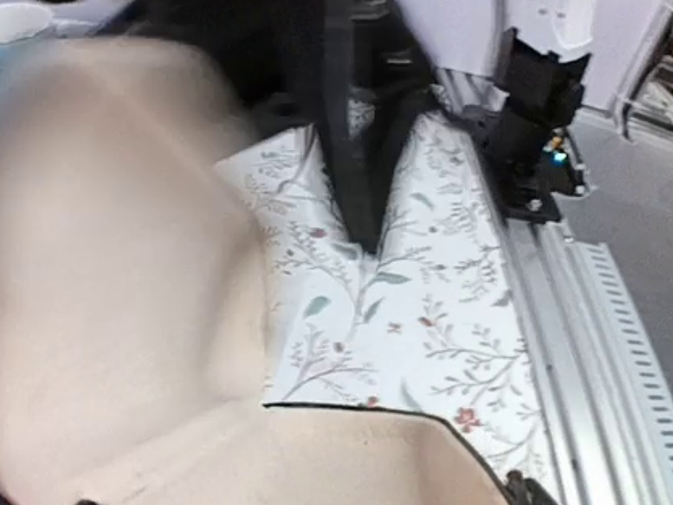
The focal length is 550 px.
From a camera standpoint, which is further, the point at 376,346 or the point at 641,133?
the point at 641,133

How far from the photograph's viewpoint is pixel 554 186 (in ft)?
1.79

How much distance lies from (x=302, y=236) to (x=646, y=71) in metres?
0.60

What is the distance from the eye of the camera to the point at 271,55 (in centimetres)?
16.2

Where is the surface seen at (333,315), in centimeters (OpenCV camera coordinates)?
(-0.2, 4.2, 36.8)

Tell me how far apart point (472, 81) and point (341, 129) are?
0.65 m

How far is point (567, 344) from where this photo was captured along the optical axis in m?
0.39

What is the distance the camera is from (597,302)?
0.43 metres

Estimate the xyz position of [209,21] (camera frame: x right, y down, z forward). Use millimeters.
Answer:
(-37, -66, 145)

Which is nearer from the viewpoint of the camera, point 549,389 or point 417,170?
point 549,389

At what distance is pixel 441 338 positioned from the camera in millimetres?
375

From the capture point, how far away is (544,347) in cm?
38.8

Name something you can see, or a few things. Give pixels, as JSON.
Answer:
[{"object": "pale cup", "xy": [2, 37]}]

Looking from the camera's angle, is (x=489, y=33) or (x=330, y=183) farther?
(x=489, y=33)

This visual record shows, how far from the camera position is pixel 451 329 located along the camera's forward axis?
1.250 ft

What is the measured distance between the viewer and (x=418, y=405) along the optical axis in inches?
13.01

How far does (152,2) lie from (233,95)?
0.134 ft

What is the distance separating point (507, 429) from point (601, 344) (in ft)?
0.42
